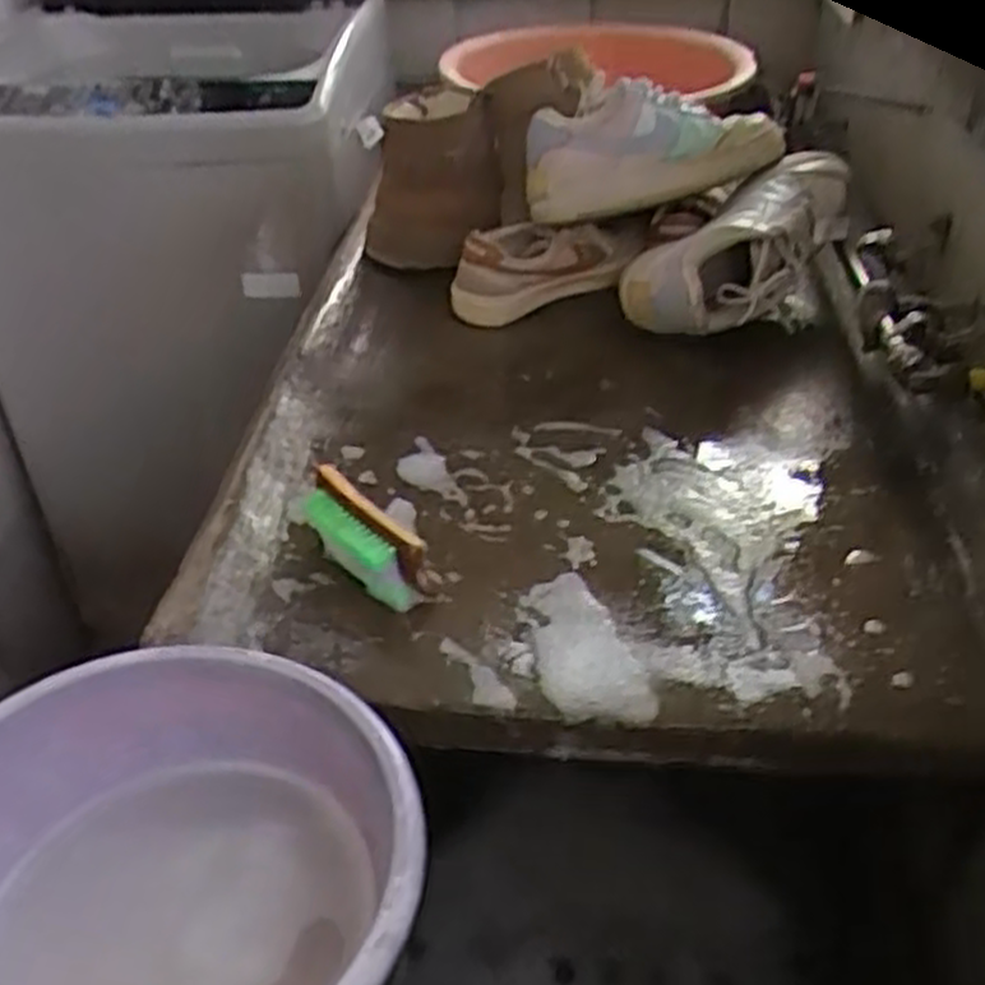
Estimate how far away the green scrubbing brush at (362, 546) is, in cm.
68.1
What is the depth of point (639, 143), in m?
0.924
